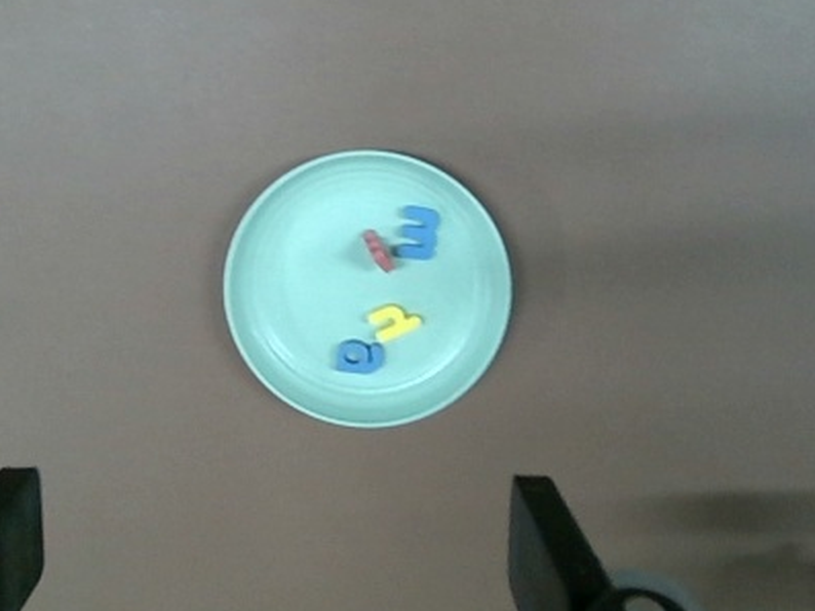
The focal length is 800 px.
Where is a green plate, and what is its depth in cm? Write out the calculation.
Location: (292, 288)
Edge pixels: (222, 289), (512, 289)
Span in the image = 512 - 222 = 290 px
True span ≈ 20.3 cm
Distance = focal length · true span / span in the image = 800 · 20.3 / 290 = 56.0 cm
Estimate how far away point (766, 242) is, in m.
0.563
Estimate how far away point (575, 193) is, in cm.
56.4
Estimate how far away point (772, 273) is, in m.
0.566
